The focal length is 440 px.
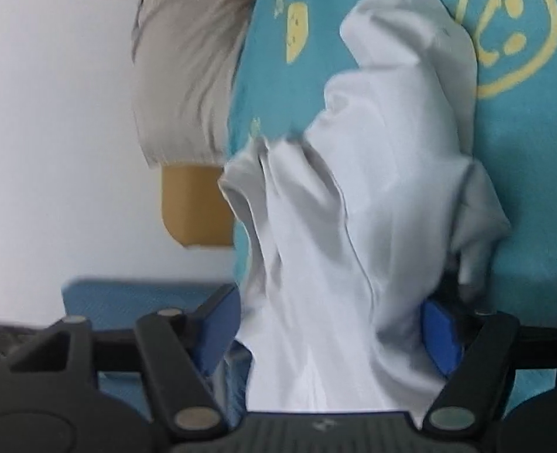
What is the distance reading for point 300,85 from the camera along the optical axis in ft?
1.345

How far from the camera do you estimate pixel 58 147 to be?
1051mm

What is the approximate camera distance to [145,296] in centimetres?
128.7

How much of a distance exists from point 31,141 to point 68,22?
33.3cm

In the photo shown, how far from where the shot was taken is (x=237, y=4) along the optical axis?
0.718 meters

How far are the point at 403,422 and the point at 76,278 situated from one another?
4.525 feet

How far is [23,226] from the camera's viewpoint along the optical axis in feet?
3.773

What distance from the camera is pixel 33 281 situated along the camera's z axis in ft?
4.098

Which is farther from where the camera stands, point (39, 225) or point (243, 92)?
point (39, 225)

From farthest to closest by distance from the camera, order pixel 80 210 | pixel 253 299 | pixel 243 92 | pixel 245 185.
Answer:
pixel 80 210
pixel 243 92
pixel 253 299
pixel 245 185

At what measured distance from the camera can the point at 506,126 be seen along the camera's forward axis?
14.4 centimetres

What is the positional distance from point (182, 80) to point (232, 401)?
72.0 centimetres

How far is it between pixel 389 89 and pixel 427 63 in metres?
0.020

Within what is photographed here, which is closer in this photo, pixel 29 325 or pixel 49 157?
pixel 49 157

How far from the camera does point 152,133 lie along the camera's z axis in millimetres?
893

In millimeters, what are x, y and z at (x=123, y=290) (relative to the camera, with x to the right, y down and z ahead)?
(-478, 200, 1277)

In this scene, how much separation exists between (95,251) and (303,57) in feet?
3.371

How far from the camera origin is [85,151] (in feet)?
3.502

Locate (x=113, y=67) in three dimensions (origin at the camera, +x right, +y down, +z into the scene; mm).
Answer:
(-417, -379, 971)

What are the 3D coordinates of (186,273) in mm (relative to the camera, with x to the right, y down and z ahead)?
(-280, 145, 1302)

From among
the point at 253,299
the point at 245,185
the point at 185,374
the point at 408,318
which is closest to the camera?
the point at 185,374

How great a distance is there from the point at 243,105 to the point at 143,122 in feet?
0.983

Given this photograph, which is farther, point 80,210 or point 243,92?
point 80,210
